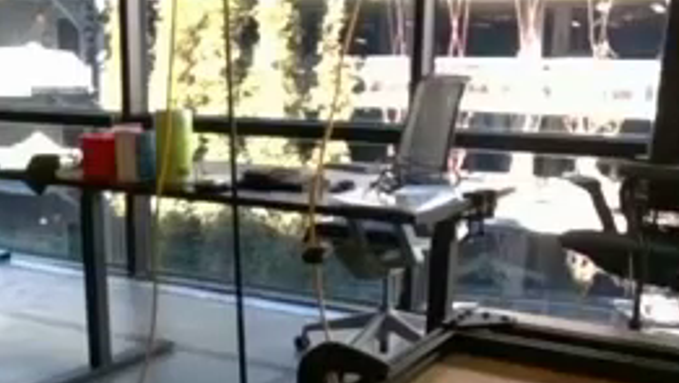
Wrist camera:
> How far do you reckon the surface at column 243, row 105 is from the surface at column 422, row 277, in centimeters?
128.8 cm
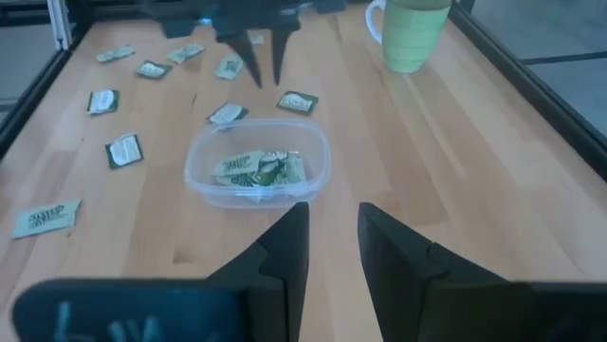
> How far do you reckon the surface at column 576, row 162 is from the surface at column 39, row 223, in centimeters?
60.9 cm
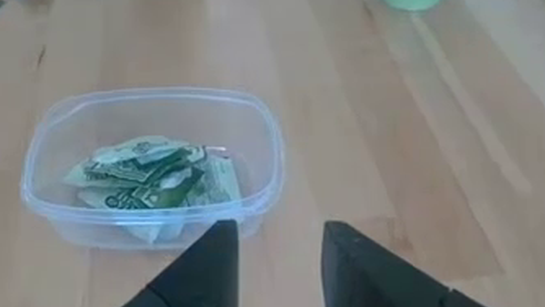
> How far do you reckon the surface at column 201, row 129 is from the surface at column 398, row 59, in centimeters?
18.6 cm
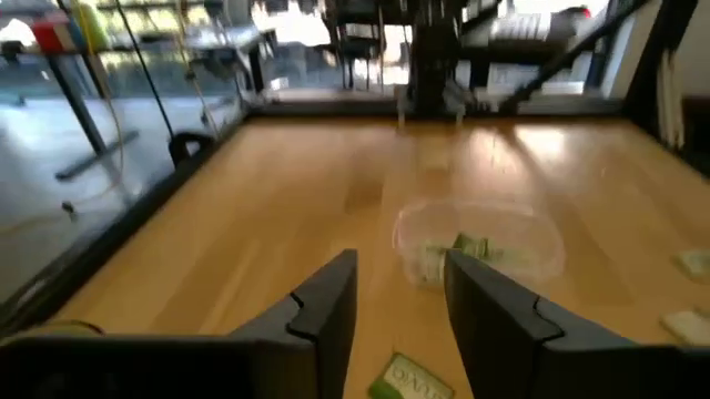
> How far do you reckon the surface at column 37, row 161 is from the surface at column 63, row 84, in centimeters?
66.9 cm
